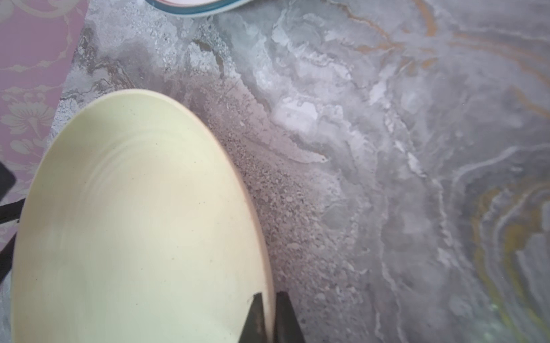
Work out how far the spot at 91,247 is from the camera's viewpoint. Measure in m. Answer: About 0.156 meters.
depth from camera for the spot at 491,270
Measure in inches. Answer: About 3.0 inches.
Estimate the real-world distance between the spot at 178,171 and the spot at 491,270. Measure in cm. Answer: About 13.8 centimeters.
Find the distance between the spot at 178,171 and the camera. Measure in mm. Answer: About 124 millimeters.
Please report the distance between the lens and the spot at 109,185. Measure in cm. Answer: About 15.0 centimeters.
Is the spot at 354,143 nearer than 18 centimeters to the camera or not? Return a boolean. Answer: True
